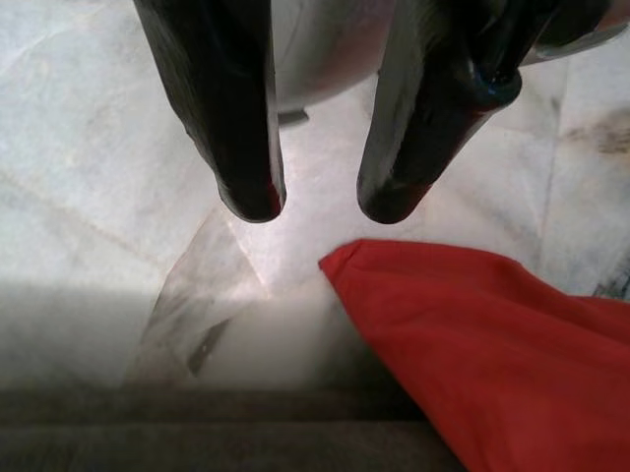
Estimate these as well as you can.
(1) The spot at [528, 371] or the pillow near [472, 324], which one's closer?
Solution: The spot at [528, 371].
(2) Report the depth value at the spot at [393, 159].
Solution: 2.8 in.
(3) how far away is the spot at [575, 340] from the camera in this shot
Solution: 12.7 in.
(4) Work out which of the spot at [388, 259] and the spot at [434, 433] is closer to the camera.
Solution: The spot at [434, 433].
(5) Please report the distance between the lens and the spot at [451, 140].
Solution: 2.5 in.
